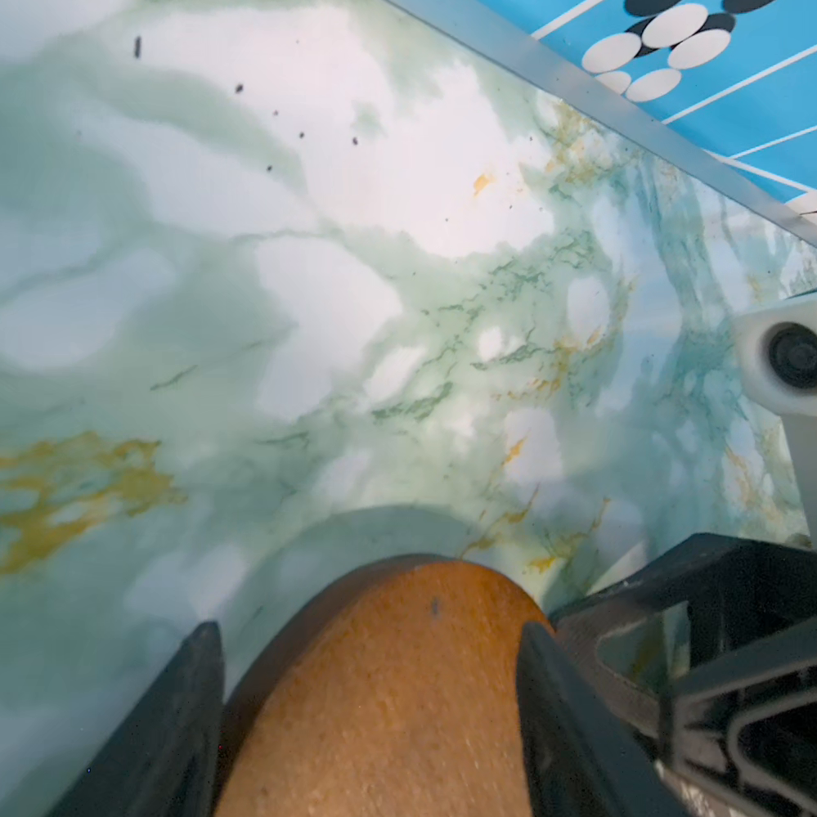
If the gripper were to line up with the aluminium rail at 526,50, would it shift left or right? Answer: Right
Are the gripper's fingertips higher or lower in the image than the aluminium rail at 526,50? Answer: Lower
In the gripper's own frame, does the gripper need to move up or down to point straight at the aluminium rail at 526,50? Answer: Up
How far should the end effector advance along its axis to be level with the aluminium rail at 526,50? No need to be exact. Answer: Approx. 7 in
